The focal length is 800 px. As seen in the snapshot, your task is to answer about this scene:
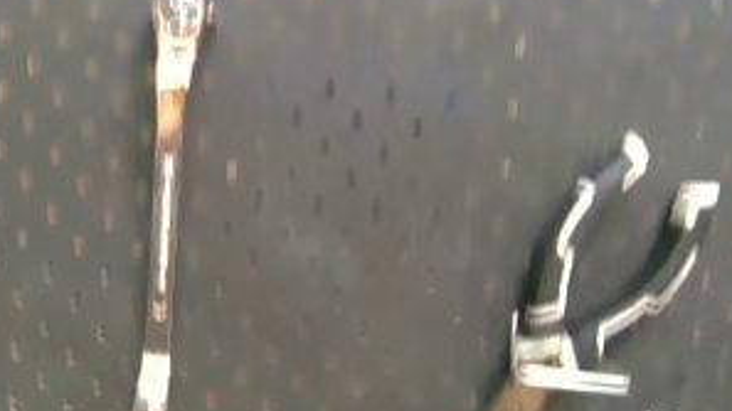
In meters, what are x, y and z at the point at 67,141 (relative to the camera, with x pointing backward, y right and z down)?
(-0.334, -0.130, -0.028)

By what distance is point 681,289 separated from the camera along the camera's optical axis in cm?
37.3

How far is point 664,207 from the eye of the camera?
0.365 m

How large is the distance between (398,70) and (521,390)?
146mm

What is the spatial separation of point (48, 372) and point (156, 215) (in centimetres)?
9.3

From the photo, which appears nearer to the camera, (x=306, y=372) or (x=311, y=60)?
(x=311, y=60)

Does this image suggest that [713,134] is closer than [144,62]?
No

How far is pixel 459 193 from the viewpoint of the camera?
35.6 centimetres

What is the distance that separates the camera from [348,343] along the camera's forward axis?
0.363 m

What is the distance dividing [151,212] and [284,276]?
6.5 centimetres

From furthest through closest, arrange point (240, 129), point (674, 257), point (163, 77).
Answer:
point (674, 257), point (240, 129), point (163, 77)

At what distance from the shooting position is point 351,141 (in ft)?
1.139

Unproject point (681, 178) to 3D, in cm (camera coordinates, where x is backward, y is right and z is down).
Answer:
(-36.4, 13.1, -1.2)

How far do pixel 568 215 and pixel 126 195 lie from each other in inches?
7.40

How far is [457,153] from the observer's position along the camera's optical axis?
353 mm

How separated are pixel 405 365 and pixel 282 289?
0.213ft

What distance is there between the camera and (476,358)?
1.212 feet

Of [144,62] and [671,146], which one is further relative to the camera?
[671,146]

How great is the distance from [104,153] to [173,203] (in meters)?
0.038

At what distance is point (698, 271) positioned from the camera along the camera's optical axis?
1.220ft

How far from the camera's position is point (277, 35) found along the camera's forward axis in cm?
33.6

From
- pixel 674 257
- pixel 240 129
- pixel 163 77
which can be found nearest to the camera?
pixel 163 77

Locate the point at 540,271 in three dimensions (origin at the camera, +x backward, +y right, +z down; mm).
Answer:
(-358, 72, 28)
